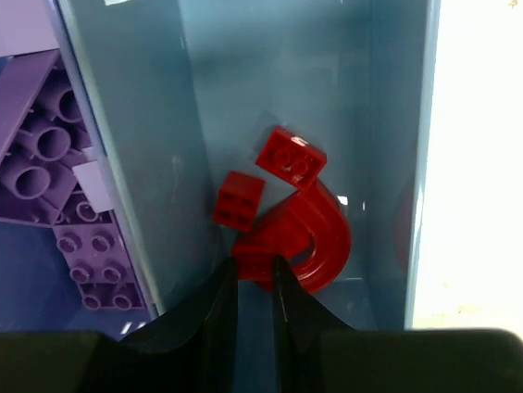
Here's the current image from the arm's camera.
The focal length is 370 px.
Query: Copying the photo's arrangement of the small red lego located at x=287, y=156 and the purple brick located at x=30, y=137 onto a shelf, which side would the small red lego located at x=287, y=156 occupy, left or right?
Result: right
Query: Which direction, right or left, would the small red lego located at x=287, y=156 need to go to end up on the other side of the purple brick located at x=30, y=137 as seen by the camera?
Result: left
